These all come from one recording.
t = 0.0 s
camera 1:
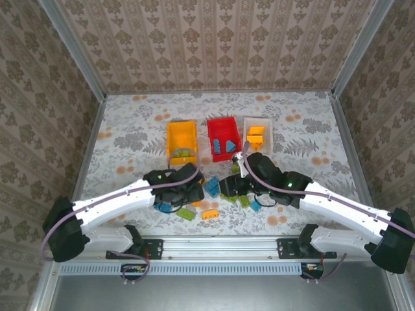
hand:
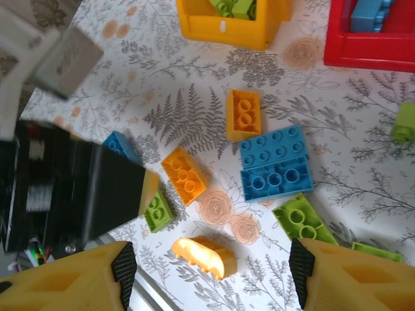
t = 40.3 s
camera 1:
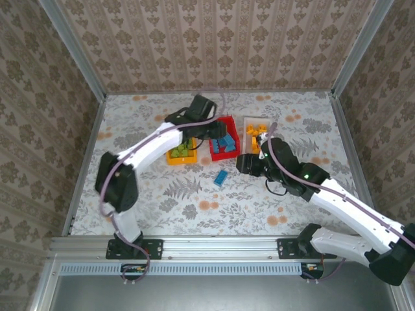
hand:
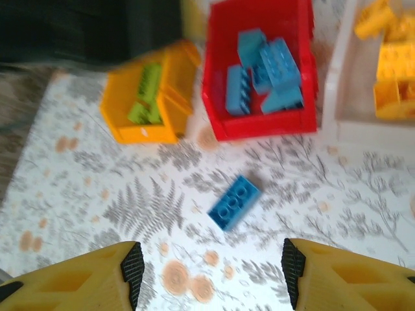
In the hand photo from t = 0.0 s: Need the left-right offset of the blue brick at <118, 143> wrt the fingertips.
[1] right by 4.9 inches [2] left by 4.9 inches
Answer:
[2]
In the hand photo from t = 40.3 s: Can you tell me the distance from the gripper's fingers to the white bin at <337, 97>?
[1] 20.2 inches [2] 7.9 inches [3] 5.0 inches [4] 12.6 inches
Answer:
[2]
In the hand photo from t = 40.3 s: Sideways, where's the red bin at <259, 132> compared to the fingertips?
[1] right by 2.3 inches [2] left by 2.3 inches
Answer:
[1]
